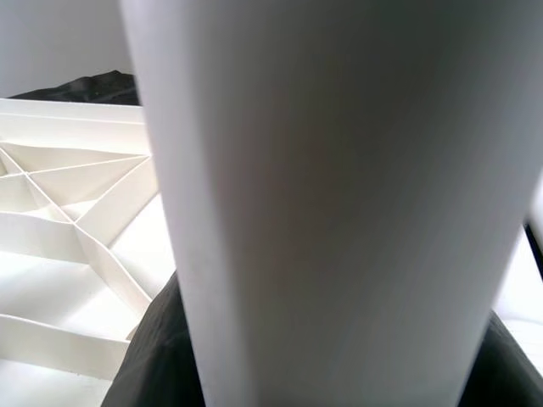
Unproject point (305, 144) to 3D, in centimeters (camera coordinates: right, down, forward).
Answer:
(0.4, -0.7, 4.4)

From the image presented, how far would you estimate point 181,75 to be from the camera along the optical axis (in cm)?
4.6

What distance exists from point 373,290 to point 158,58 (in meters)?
0.05

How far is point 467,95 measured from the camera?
4.2 cm

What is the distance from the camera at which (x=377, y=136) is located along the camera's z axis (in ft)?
0.14

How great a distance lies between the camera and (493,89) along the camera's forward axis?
0.139ft

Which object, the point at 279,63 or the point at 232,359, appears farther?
the point at 232,359

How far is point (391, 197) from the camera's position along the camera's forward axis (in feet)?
0.15

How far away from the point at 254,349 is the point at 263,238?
2.3 cm

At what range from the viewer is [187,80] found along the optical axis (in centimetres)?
4.6

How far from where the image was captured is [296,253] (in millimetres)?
51

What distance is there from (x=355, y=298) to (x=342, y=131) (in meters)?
0.03

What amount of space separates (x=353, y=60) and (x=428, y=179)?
0.02 metres

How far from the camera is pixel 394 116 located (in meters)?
0.04

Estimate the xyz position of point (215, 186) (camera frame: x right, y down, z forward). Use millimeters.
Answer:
(-8, -2, 50)

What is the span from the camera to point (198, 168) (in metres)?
0.05

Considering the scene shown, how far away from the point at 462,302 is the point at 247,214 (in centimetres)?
3.9

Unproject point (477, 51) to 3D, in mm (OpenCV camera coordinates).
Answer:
(24, -17, 40)

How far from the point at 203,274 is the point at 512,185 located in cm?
5.1
